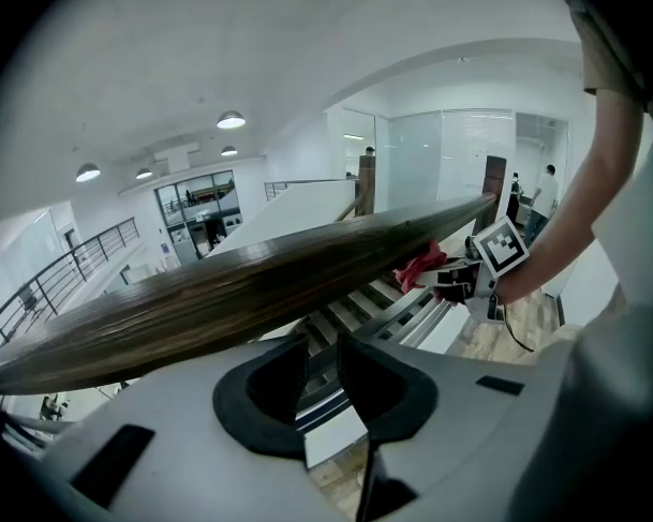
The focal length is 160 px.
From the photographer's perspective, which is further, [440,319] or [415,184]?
[415,184]

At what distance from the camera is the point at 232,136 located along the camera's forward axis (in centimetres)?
451.9

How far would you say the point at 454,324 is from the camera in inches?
41.67

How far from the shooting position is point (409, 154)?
2.940 m

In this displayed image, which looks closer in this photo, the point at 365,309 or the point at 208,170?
the point at 365,309

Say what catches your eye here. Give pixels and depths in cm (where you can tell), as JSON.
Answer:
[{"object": "cloth", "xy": [418, 268], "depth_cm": 25.2}, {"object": "rail", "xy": [248, 288]}]

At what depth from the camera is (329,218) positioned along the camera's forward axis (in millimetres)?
1985

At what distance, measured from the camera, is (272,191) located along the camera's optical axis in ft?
19.311

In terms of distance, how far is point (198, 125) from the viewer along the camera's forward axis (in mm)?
3228

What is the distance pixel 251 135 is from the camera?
4.821 metres

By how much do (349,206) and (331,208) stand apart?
0.251 m

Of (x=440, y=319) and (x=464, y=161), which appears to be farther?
(x=464, y=161)

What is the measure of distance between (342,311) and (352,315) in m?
0.140

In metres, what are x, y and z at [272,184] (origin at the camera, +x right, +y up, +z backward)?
(-2.025, 2.870, -5.572)

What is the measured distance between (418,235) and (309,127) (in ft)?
12.570

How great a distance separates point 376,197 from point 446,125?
2.180 m

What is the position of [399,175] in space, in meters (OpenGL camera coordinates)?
(1.724, 2.009, -3.341)

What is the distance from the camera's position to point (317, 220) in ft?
6.269
